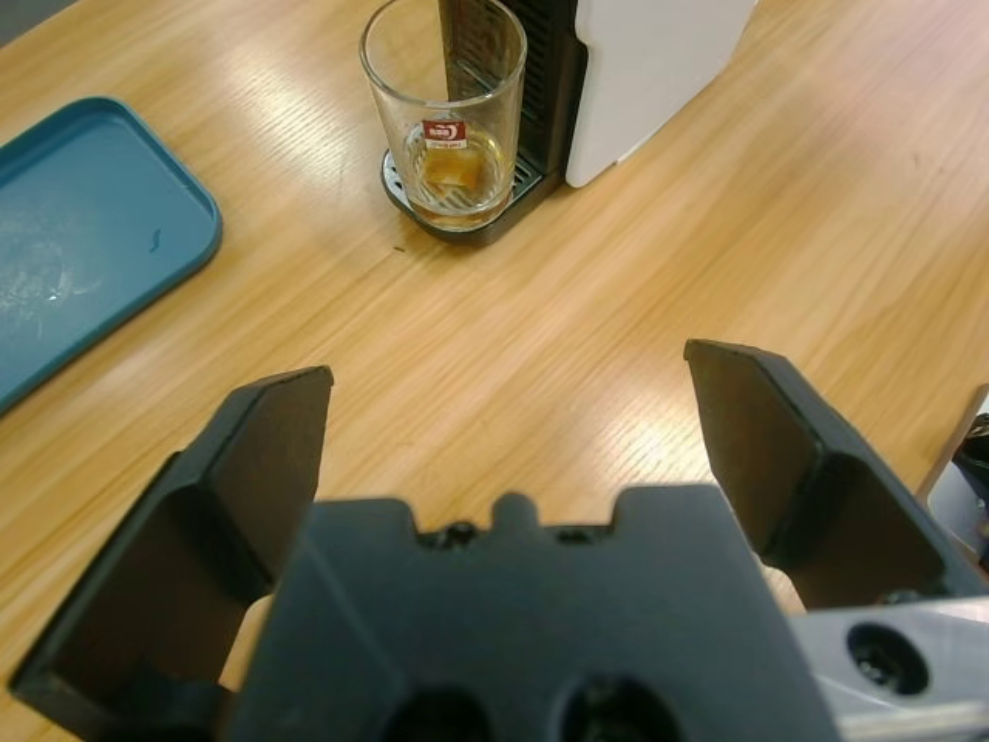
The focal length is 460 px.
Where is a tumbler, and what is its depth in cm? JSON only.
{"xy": [447, 116], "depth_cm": 19.6}
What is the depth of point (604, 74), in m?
0.229
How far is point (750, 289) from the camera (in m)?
0.294
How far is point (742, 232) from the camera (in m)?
0.306
